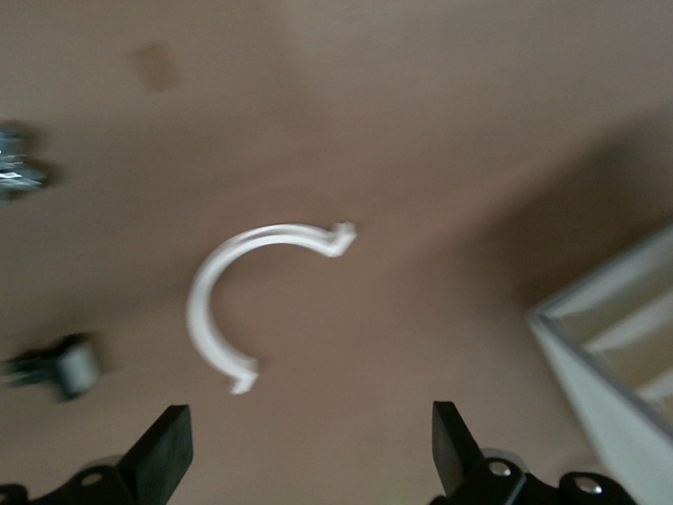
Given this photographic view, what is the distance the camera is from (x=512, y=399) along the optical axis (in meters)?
0.533

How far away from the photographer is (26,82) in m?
0.281

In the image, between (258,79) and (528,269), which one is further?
(528,269)

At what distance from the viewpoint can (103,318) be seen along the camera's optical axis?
365 millimetres

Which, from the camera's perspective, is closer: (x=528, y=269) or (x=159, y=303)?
(x=159, y=303)

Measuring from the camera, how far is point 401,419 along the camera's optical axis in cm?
50.5

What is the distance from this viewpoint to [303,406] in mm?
461

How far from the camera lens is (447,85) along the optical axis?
1.130 ft

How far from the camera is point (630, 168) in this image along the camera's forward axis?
42.1cm

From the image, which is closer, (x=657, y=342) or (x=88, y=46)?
(x=88, y=46)

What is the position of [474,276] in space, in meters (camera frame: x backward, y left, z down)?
(-0.436, -0.144, 0.020)

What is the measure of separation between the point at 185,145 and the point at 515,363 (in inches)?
17.60

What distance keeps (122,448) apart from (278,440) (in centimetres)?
16.6

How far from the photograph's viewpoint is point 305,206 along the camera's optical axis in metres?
0.362

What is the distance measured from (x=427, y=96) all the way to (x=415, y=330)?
0.242 m

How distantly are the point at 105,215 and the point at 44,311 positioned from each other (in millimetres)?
108

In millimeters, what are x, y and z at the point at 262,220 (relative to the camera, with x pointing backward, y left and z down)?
(-359, 68, -32)

